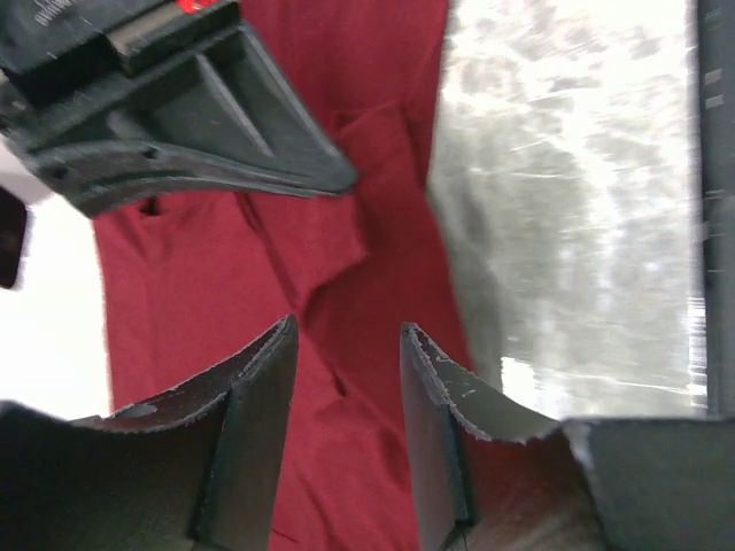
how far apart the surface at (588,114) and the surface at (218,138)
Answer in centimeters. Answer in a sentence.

The estimated distance from the surface at (218,138) to the surface at (588,114) is 17.6 centimetres.

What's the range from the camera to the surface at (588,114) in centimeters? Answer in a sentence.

The camera is separated from the surface at (588,114) by 22.0 centimetres.

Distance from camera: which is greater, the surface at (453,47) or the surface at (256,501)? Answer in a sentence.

In terms of distance to the camera, between the surface at (453,47) and the surface at (256,501) the larger belongs to the surface at (453,47).

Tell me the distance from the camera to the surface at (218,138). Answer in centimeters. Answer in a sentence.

The distance from the camera to the surface at (218,138) comes out to 18.4 centimetres.

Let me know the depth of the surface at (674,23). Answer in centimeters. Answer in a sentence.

In camera coordinates, the surface at (674,23) has a depth of 20.2 centimetres.

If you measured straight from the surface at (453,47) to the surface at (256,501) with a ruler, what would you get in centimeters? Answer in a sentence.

The real-world distance between the surface at (453,47) and the surface at (256,501) is approximately 24.9 centimetres.

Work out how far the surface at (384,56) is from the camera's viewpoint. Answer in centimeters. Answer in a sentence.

From where the picture was taken, the surface at (384,56) is about 27.5 centimetres away.

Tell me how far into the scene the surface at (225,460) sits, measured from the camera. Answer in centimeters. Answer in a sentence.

The estimated depth of the surface at (225,460) from the camera is 7.8 centimetres.

